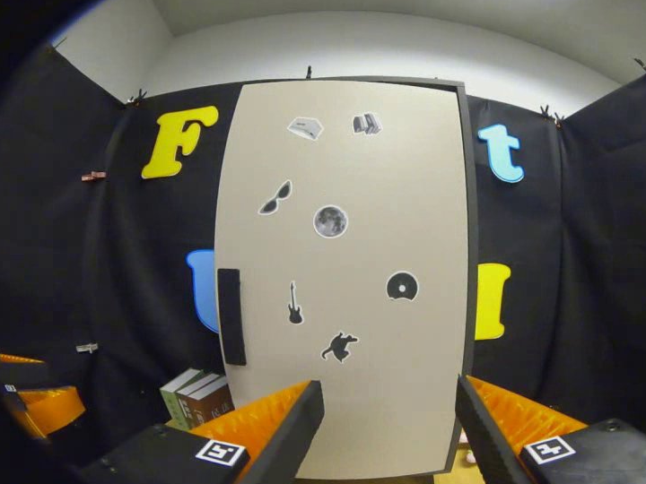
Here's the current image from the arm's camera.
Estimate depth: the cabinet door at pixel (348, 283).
Approximately 39.7cm.
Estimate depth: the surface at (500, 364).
Approximately 90.9cm.
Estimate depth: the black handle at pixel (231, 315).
Approximately 39.6cm.
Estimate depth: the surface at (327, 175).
Approximately 40.8cm.
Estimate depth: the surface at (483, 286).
Approximately 92.4cm.
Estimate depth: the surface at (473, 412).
Approximately 9.5cm.
